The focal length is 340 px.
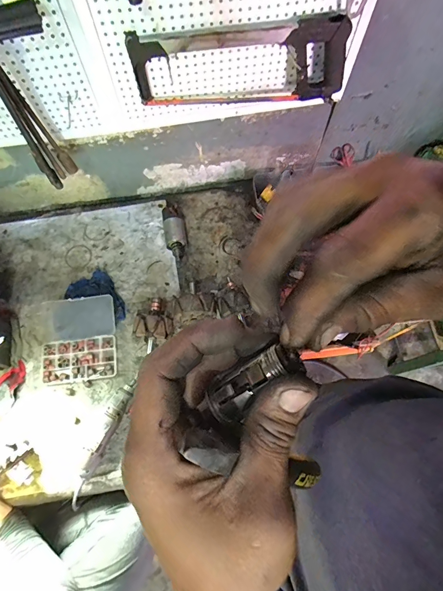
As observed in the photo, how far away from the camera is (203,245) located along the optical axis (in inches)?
36.70

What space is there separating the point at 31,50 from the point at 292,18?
0.443m

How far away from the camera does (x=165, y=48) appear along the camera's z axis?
0.605 metres

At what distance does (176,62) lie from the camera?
63.3 cm

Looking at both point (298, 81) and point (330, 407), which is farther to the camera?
point (298, 81)

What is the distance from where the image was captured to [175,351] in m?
0.159

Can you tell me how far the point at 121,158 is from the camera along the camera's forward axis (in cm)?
89.1

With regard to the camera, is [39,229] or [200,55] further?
[39,229]

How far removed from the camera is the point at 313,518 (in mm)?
295

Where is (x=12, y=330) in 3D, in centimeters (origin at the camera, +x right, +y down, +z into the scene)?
(-52.2, 8.9, 86.3)

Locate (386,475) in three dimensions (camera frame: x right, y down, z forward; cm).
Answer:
(12.9, 14.1, 27.0)

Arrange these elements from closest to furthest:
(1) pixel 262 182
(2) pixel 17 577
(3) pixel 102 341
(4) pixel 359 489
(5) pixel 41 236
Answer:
1. (4) pixel 359 489
2. (2) pixel 17 577
3. (3) pixel 102 341
4. (5) pixel 41 236
5. (1) pixel 262 182

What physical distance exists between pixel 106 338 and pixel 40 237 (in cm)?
36.6

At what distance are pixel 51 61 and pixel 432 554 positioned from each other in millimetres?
796

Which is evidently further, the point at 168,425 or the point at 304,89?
the point at 304,89

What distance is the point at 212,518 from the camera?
14.5 centimetres

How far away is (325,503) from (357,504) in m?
0.038

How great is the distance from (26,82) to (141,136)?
0.268 metres

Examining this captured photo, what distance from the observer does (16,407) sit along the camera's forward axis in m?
0.795

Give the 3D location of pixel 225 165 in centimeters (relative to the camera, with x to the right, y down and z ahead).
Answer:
(1.2, -37.2, 98.8)

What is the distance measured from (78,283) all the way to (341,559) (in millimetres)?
830

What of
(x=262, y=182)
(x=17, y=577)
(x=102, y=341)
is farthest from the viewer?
(x=262, y=182)

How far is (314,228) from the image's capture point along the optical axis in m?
0.146
